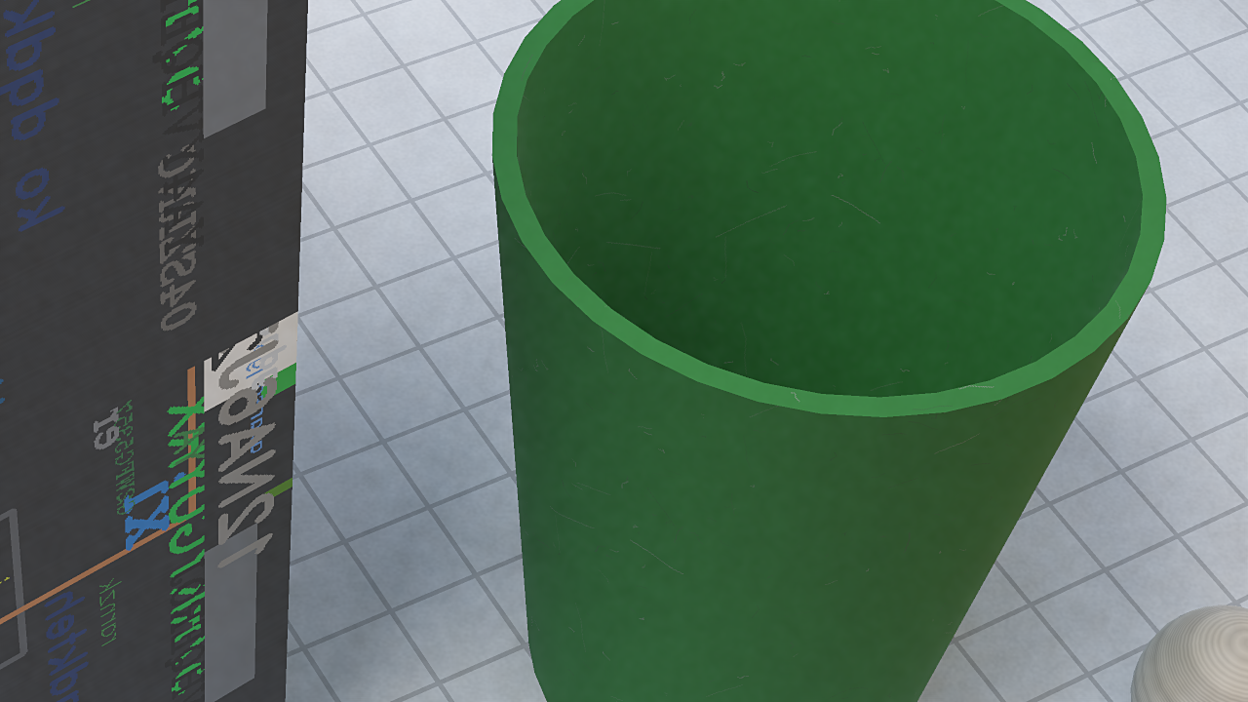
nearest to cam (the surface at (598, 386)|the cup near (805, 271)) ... The surface at (598, 386).
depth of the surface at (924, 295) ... 17 inches.
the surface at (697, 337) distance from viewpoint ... 17 inches.
